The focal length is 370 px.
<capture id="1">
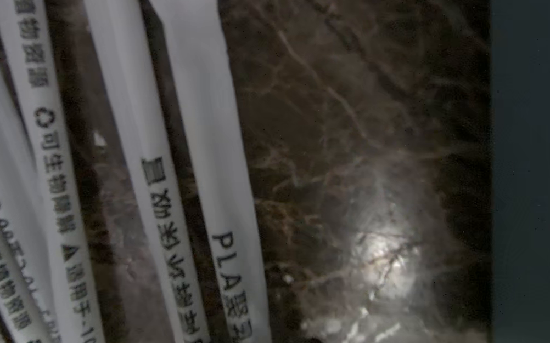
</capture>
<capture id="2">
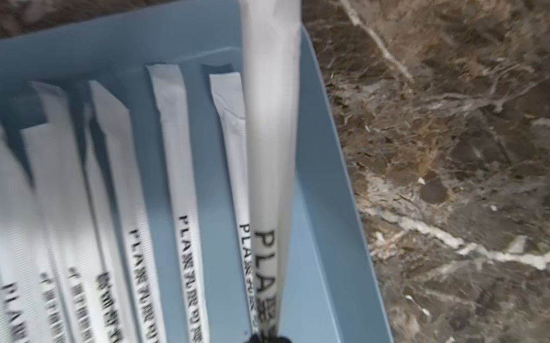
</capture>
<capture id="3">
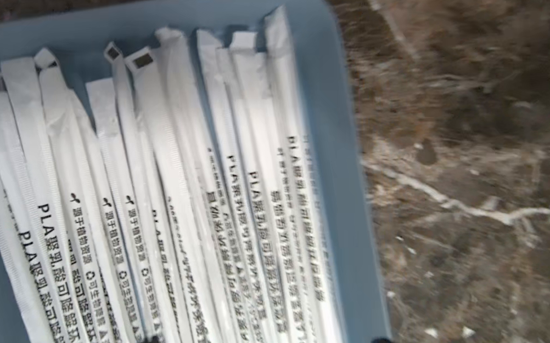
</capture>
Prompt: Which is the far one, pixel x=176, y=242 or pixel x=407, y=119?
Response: pixel x=407, y=119

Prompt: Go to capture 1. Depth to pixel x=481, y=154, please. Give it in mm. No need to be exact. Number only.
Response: 88

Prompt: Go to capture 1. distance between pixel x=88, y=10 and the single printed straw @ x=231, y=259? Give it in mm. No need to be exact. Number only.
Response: 62

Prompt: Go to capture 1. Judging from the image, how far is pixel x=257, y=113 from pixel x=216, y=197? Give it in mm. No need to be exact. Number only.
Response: 21

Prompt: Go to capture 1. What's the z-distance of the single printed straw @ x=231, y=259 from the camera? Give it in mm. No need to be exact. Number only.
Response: 92

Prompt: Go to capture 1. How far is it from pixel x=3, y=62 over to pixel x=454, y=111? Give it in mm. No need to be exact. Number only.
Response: 101

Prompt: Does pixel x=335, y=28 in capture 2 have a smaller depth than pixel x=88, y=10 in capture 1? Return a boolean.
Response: False

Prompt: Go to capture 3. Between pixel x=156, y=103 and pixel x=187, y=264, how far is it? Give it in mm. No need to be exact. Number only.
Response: 83

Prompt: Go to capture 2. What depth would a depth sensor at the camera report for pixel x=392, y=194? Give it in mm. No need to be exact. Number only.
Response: 199

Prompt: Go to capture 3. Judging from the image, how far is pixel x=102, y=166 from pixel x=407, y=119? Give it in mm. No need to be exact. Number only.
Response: 183

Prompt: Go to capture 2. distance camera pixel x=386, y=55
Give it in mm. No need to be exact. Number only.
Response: 199

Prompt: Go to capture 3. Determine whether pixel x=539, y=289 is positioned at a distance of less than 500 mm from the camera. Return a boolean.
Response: True

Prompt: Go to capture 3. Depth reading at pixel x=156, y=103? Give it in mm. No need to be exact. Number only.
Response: 188

